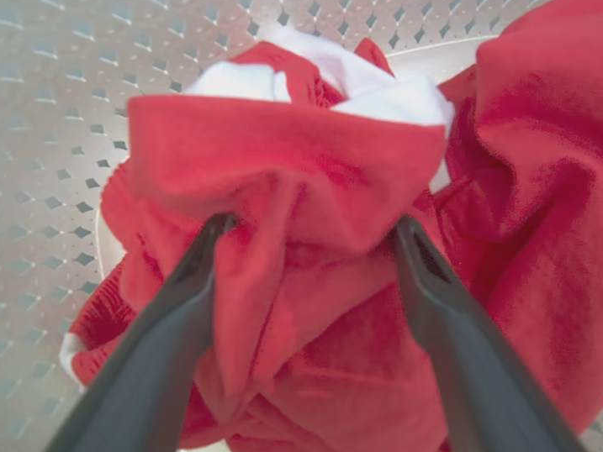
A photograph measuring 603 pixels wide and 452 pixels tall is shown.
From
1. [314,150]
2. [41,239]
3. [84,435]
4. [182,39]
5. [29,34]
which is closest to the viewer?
[84,435]

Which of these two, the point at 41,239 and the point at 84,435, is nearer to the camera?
the point at 84,435

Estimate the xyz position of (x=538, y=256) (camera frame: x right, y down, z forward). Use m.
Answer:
(0.066, 0.009, 0.110)

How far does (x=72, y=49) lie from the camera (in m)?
0.124

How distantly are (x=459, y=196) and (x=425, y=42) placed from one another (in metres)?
0.084

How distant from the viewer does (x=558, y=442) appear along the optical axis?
5.4 cm

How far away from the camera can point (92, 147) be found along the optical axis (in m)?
0.164

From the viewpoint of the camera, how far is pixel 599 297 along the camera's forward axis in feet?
0.329

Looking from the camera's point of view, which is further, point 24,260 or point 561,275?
point 24,260

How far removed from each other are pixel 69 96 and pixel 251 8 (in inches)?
2.67

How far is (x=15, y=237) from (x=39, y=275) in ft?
0.056

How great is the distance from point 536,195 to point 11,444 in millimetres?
169

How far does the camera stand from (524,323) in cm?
11.7

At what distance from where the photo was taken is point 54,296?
0.528 feet

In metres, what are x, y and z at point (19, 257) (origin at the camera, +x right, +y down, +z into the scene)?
(-0.098, 0.011, 0.148)

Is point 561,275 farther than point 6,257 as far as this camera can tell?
No

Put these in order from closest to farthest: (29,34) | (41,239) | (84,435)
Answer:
1. (84,435)
2. (29,34)
3. (41,239)

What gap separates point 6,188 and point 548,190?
0.552 feet

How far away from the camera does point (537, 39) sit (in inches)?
3.88

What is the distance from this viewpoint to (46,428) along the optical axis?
142 mm

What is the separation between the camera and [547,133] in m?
0.101

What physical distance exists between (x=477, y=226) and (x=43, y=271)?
0.509 feet

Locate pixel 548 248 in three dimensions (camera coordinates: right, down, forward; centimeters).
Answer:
(6.7, 0.6, 10.7)
